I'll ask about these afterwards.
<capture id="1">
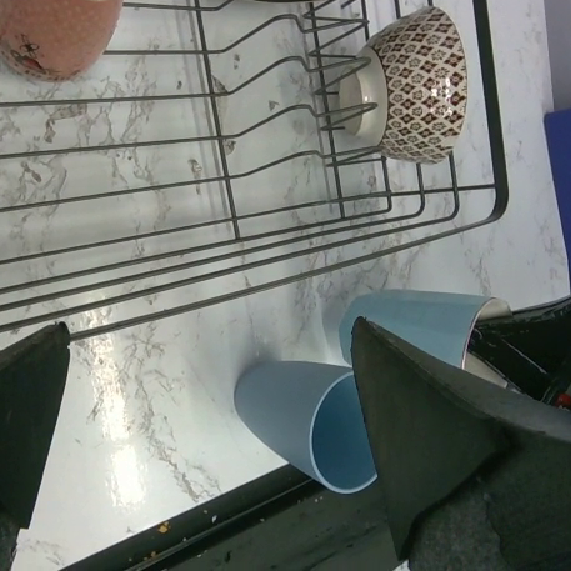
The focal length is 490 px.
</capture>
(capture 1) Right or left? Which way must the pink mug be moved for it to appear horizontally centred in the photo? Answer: right
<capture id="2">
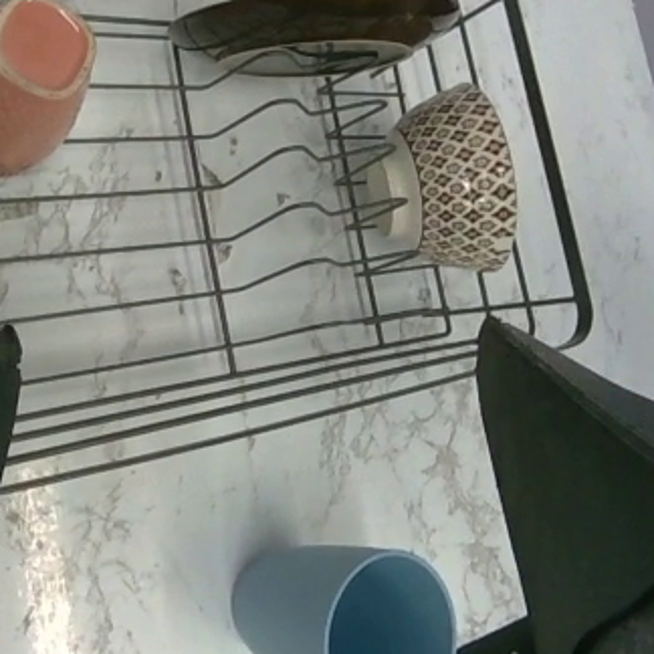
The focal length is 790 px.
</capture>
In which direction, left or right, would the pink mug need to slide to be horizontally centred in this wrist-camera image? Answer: right
